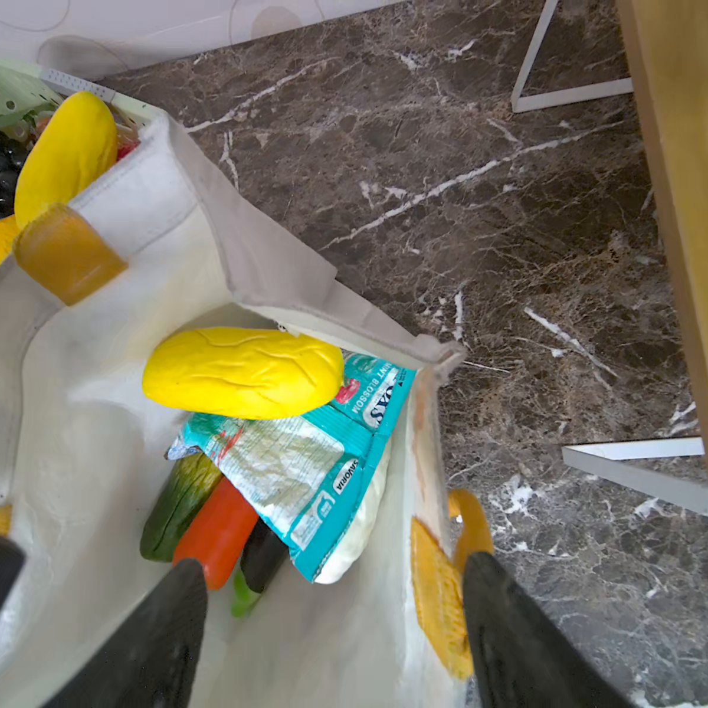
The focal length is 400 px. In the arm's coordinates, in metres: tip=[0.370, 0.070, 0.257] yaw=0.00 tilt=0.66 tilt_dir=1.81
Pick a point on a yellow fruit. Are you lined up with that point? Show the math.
Yellow fruit: pixel (255, 374)
Going straight down, the gripper lands at: (376, 486)
Error right in the picture ~ -0.061 m
Error up in the picture ~ 0.059 m
Picture right, in the arm's axes = (cos(yaw), sin(yaw)) = (cos(0.00), sin(0.00)) = (1.000, 0.000)
Picture up, in the arm's axes = (-sin(yaw), cos(yaw)) = (0.000, 1.000)
Move = error right * picture right + error up * picture up = -0.061 * (1.000, 0.000) + 0.059 * (0.000, 1.000) = (-0.061, 0.059) m
New position = tip + move = (0.370, 0.070) + (-0.061, 0.059) = (0.309, 0.129) m
Length of the move = sqrt((-0.061)**2 + 0.059**2) = 0.085 m
Lined up (within 0.02 m)? 0.085 >= 0.02, so no
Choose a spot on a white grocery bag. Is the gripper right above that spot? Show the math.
White grocery bag: pixel (55, 438)
Going straight down, the gripper lands at: (376, 486)
Error right in the picture ~ -0.158 m
Error up in the picture ~ 0.028 m
Picture right, in the arm's axes = (cos(yaw), sin(yaw)) = (cos(0.00), sin(0.00)) = (1.000, 0.000)
Picture up, in the arm's axes = (-sin(yaw), cos(yaw)) = (0.000, 1.000)
Move = error right * picture right + error up * picture up = -0.158 * (1.000, 0.000) + 0.028 * (0.000, 1.000) = (-0.158, 0.028) m
New position = tip + move = (0.370, 0.070) + (-0.158, 0.028) = (0.212, 0.098) m
Length of the move = sqrt((-0.158)**2 + 0.028**2) = 0.160 m
Lined up (within 0.02 m)? 0.160 >= 0.02, so no
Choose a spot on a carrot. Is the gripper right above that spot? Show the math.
Carrot: pixel (212, 541)
Going straight down, the gripper lands at: (376, 486)
Error right in the picture ~ -0.111 m
Error up in the picture ~ -0.038 m
Picture right, in the arm's axes = (cos(yaw), sin(yaw)) = (cos(0.00), sin(0.00)) = (1.000, 0.000)
Picture up, in the arm's axes = (-sin(yaw), cos(yaw)) = (0.000, 1.000)
Move = error right * picture right + error up * picture up = -0.111 * (1.000, 0.000) + (-0.038) * (0.000, 1.000) = (-0.111, -0.038) m
New position = tip + move = (0.370, 0.070) + (-0.111, -0.038) = (0.259, 0.032) m
Length of the move = sqrt((-0.111)**2 + (-0.038)**2) = 0.117 m
Lined up (within 0.02 m)? 0.117 >= 0.02, so no
